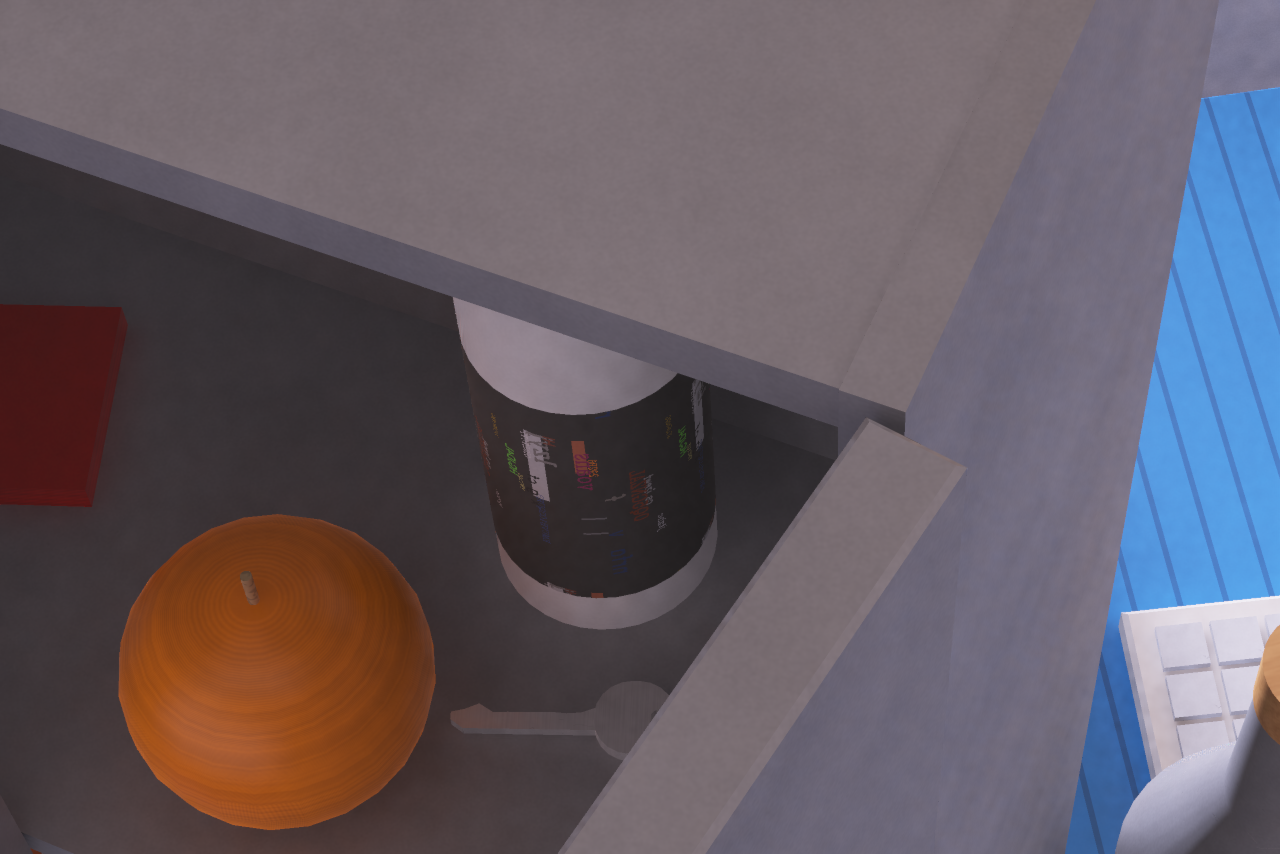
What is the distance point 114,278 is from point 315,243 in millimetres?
365

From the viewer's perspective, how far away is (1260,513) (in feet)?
3.329

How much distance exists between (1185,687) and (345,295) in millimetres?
375

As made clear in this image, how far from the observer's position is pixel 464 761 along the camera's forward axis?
644 mm

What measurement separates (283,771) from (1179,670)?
1.487ft

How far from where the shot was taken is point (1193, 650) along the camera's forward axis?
0.967 metres

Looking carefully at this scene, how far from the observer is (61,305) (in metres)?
0.720

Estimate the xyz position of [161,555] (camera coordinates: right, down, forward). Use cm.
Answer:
(-11.4, 3.1, 67.8)

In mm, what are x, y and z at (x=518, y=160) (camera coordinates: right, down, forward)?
(-16, -34, 367)

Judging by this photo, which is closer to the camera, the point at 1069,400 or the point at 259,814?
the point at 1069,400

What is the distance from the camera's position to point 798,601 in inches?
12.98

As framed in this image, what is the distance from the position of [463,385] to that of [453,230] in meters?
0.339

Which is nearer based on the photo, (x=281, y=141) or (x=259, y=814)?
(x=281, y=141)

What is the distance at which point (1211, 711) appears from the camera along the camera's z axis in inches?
37.58

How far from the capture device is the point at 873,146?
365 mm

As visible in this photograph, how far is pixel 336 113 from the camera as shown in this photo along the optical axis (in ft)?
1.223

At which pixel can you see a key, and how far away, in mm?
[602, 721], 644 mm

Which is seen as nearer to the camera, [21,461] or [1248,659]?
[21,461]
